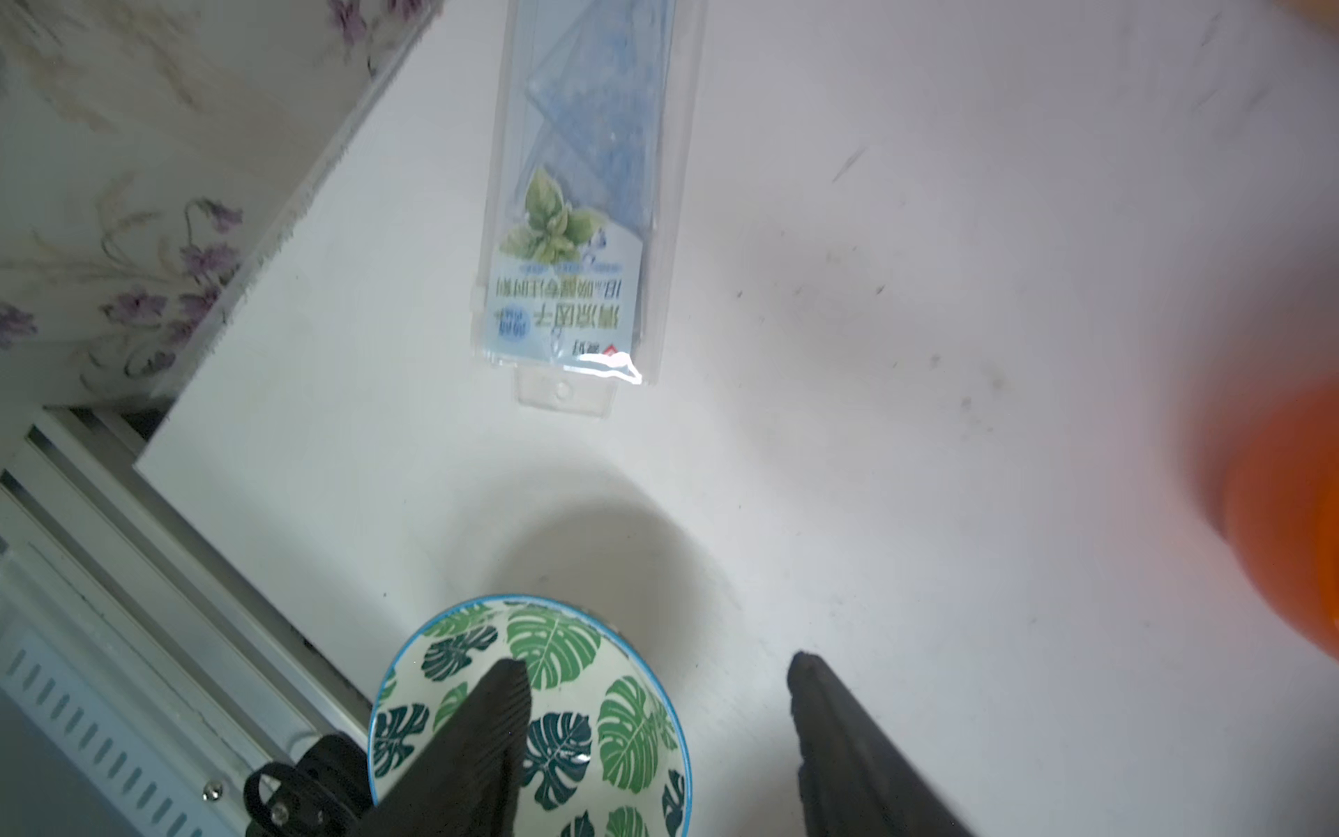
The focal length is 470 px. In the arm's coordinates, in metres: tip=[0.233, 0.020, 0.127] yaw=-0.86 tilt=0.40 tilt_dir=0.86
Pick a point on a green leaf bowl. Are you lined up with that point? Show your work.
Green leaf bowl: at (607, 774)
Spot straight below the gripper: (678, 511)
Gap right in the picture ≈ -0.031 m
Gap up in the picture ≈ -0.108 m
Picture right, in the arm's axes = (cos(yaw), sin(yaw)) = (cos(-0.86), sin(-0.86)) = (0.652, -0.758)
Picture up, in the arm's axes = (-sin(yaw), cos(yaw)) = (0.758, 0.652)
Move = gap right × picture right + gap up × picture up = -0.031 × (0.652, -0.758) + (-0.108) × (0.758, 0.652) = (-0.102, -0.047) m
Target = tip + move = (0.233, 0.020) + (-0.102, -0.047) = (0.131, -0.027) m
Distance to move = √((-0.102)² + (-0.047)²) = 0.112 m
Lined up (within 0.02 m)? 0.112 ≥ 0.02, so no
